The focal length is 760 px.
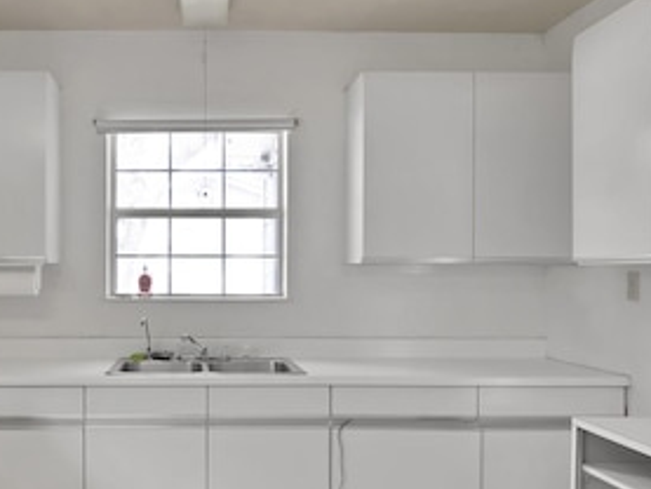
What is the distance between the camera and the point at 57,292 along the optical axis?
367cm

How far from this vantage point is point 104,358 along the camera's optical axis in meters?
3.65

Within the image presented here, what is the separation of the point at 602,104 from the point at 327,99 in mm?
1411

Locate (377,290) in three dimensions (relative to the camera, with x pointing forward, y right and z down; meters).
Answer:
(3.97, 0.24, 0.24)

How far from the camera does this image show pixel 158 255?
153 inches

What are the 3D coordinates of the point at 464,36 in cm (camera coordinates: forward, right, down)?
(411, 67, -104)

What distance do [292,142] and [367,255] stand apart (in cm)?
76

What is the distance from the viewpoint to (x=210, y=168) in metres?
3.95

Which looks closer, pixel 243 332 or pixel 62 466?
pixel 62 466

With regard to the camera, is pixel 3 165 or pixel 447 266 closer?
pixel 3 165

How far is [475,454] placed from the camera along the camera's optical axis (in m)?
3.31

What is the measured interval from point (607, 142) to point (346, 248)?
136 centimetres

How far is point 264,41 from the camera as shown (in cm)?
391

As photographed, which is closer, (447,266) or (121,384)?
(121,384)

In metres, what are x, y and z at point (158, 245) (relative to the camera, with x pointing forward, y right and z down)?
(3.88, -0.87, 0.01)

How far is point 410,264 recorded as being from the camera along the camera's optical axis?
153 inches

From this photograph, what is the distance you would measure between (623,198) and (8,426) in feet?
8.09

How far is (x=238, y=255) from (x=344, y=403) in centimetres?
110

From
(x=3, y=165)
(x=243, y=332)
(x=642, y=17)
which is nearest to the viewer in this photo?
(x=642, y=17)

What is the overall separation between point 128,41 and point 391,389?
213cm

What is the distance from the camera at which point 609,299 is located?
3570 millimetres

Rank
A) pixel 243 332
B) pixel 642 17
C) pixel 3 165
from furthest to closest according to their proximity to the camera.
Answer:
1. pixel 243 332
2. pixel 3 165
3. pixel 642 17

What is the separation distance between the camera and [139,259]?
12.6 ft
